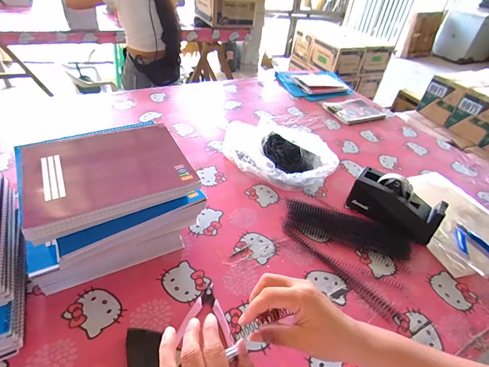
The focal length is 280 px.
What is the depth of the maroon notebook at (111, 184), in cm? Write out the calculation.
Opposite edges: (22, 232), (197, 175)
Real span ≈ 31.9 cm
Span in the image = sqrt((197 - 22)^2 + (232 - 175)^2) = 184 px
Distance = focal length * real span / span in the image = 280 * 31.9 / 184 = 48.5 cm
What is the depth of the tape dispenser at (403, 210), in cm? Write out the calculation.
Opposite edges: (354, 181), (439, 225)
Real span ≈ 23.0 cm
Span in the image = sqrt((439 - 354)^2 + (225 - 181)^2) = 96 px
Distance = focal length * real span / span in the image = 280 * 23.0 / 96 = 67.1 cm
